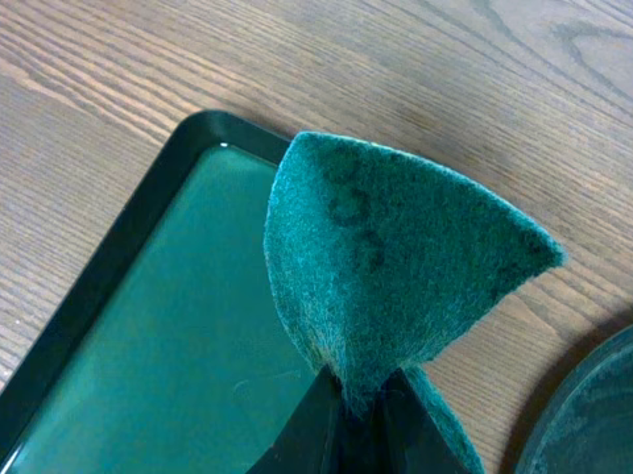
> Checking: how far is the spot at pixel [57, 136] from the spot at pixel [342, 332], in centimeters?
~31.5 centimeters
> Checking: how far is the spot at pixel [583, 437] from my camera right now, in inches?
~10.3 inches
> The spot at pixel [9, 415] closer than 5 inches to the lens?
no
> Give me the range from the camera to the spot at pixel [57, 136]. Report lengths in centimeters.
~32.0 centimeters
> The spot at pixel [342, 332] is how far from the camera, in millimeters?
~83 millimeters
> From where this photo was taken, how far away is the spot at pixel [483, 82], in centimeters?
~33.9 centimeters
